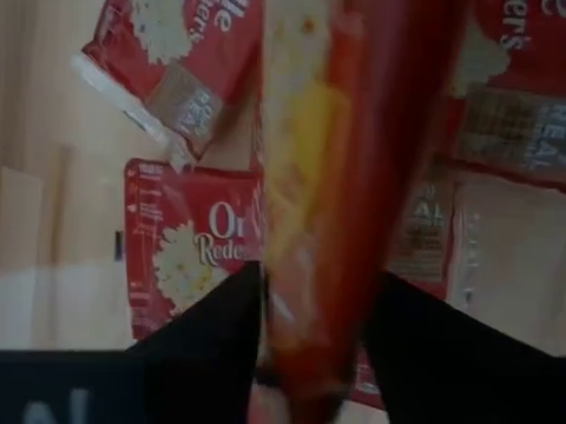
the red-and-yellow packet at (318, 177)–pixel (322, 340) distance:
0.033 m
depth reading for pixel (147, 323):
0.203 m
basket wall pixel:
not visible
